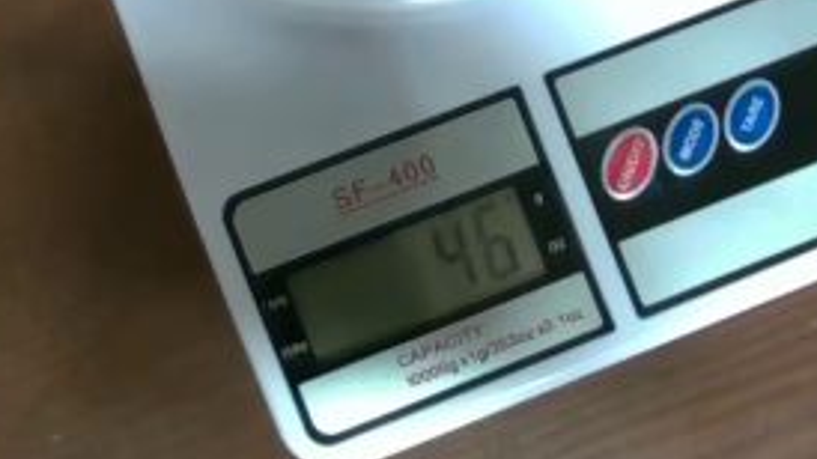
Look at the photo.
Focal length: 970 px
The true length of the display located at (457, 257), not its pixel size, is 5.1cm.
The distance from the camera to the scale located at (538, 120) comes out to 20.7cm.
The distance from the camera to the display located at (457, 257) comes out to 20.4cm.
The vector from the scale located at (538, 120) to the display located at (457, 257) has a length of 3.4cm.
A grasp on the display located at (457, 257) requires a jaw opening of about 2.1cm.
